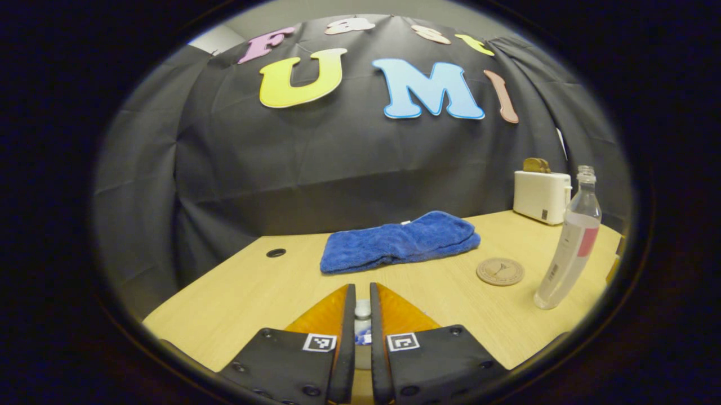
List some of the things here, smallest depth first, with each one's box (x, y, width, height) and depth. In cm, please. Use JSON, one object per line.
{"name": "round wooden coaster", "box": [476, 258, 48, 28], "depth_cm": 24.2}
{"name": "blue towel", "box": [321, 211, 159, 63], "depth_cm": 39.7}
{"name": "blue letter M", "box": [372, 58, 112, 61], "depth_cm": 47.6}

